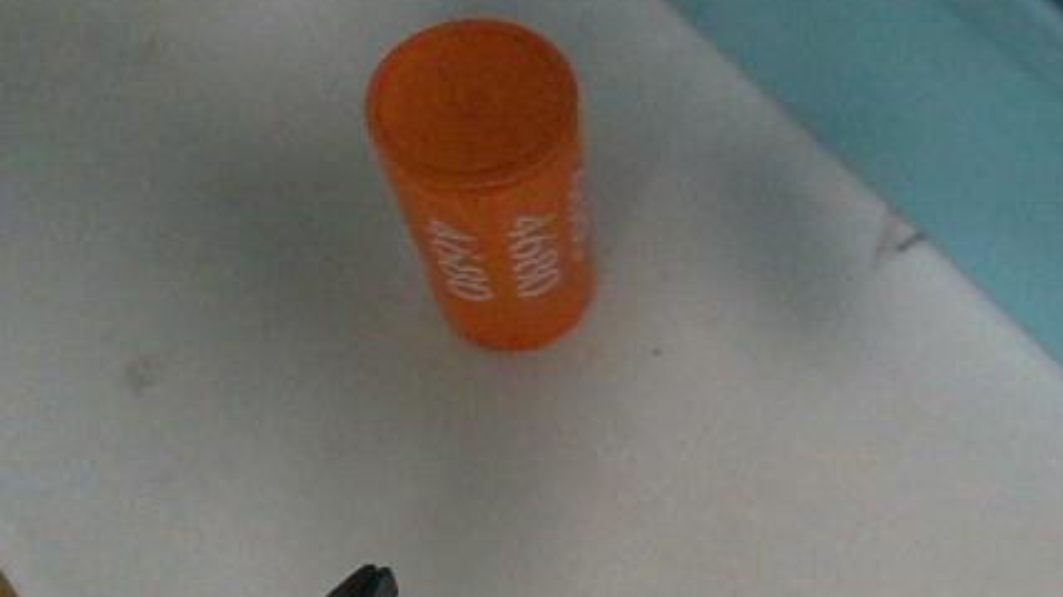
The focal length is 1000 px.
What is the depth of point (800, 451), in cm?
26.8
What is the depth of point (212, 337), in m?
0.27
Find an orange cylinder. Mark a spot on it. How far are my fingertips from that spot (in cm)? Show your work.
Where the fingertips would meet: pixel (756, 575), depth ≈ 10.0 cm
Orange cylinder: pixel (474, 130), depth ≈ 20.8 cm
Ahead = object depth - fingertip depth = 20.8 - 10.0 = 10.8 cm
Right of the fingertips ≈ -5.1 cm
Down from the fingertips ≈ -6.9 cm
Distance = √(ahead² + right² + down²) = √(10.8² + (-5.1)² + (-6.9)²) = 13.8 cm
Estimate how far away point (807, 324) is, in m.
0.28
